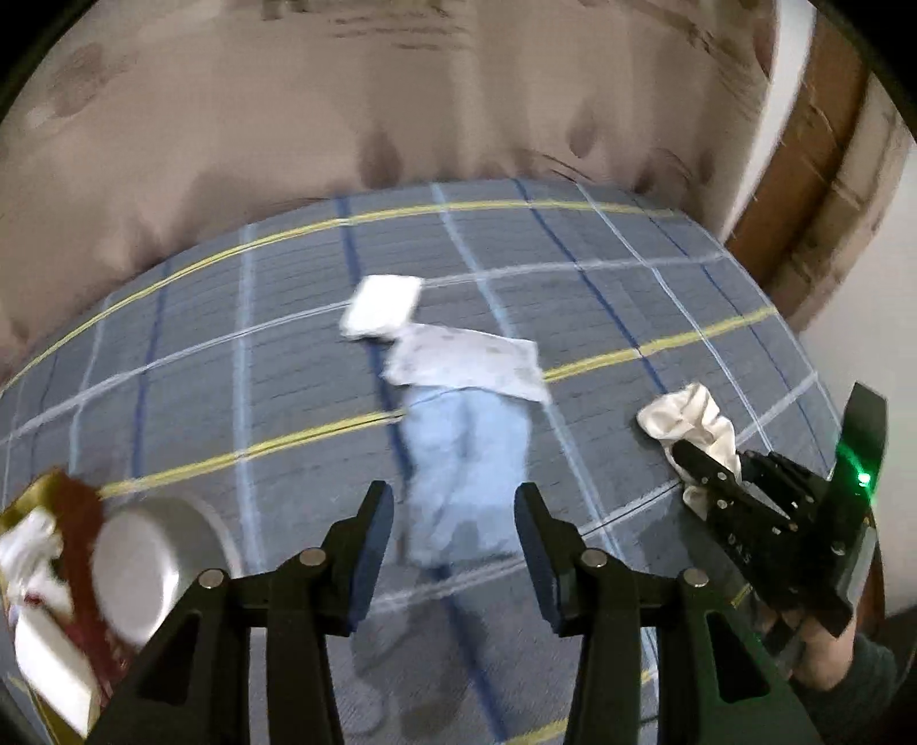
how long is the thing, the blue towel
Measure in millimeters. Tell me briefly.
That's around 104 millimeters.

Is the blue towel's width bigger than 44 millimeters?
yes

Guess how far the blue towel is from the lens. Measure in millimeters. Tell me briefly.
215 millimeters from the camera.

